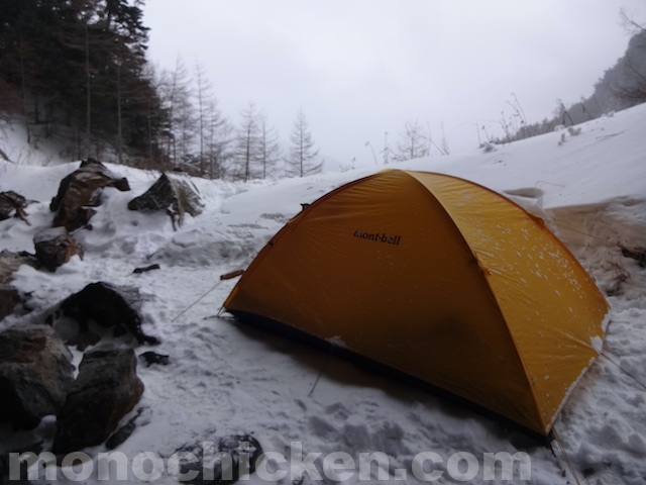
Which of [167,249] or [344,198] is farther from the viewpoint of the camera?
[167,249]

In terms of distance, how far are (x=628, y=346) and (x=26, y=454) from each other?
4.40 m

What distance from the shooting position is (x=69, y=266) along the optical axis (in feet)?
14.5

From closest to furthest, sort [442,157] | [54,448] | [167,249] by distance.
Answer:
[54,448]
[167,249]
[442,157]

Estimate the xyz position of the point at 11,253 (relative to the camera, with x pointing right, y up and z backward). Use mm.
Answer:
(-3952, -135, -4148)

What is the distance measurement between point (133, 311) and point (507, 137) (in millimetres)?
10043

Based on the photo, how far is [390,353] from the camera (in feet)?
8.36

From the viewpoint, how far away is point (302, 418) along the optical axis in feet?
7.52

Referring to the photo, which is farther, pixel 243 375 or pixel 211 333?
pixel 211 333

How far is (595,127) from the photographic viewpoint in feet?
19.8

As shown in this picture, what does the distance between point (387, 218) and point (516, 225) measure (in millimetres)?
1244

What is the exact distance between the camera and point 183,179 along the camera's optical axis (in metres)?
7.49

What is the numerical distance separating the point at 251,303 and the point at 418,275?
5.48ft

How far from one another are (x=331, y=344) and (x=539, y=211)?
3677mm

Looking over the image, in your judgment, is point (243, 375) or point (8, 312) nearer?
point (243, 375)

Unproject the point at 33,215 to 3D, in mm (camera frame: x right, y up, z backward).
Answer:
(-5315, 492, -6008)

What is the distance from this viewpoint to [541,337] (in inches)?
92.7

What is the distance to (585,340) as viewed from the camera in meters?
2.62

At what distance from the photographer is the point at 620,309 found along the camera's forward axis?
3.24 meters

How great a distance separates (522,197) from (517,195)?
8 centimetres

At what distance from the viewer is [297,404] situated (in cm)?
242

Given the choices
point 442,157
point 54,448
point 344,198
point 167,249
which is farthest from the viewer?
point 442,157

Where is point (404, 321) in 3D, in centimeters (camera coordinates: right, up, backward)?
(64, -62, -257)
